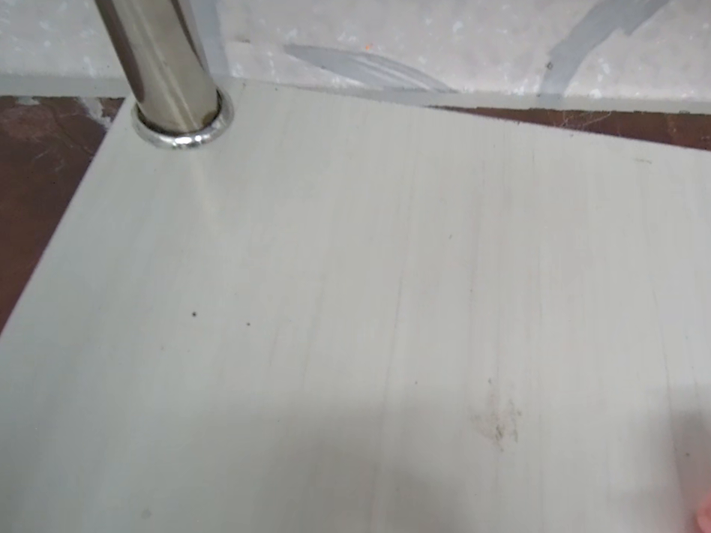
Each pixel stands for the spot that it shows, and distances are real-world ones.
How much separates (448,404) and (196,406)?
0.064m

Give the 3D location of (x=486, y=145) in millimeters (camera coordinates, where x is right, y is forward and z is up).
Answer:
(48, 181, 40)

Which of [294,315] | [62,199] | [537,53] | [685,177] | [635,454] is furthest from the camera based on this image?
[537,53]

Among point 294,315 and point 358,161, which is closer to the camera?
point 294,315

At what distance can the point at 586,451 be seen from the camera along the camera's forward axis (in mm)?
120

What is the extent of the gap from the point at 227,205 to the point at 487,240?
8.1 cm

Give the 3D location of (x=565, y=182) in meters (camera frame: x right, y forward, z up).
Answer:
(0.074, 0.171, 0.027)

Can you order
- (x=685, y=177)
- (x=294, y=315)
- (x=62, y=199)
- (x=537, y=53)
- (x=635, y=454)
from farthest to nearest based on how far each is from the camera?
(x=537, y=53)
(x=62, y=199)
(x=685, y=177)
(x=294, y=315)
(x=635, y=454)

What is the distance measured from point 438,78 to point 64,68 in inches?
8.00

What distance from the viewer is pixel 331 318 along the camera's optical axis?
0.476 feet

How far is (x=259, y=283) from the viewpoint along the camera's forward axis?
0.499 feet

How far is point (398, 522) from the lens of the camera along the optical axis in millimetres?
114

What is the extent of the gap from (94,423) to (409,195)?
0.107 meters

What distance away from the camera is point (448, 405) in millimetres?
129

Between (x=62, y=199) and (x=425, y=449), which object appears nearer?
(x=425, y=449)

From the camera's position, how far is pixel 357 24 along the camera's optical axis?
30.0cm

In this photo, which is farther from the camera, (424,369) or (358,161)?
(358,161)

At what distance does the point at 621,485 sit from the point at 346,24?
264 mm

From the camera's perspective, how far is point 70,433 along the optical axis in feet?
0.428

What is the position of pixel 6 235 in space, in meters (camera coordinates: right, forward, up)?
(-0.147, 0.250, 0.010)

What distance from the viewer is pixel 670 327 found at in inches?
5.45

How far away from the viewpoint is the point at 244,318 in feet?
0.479

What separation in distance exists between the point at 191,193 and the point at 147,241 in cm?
2.0
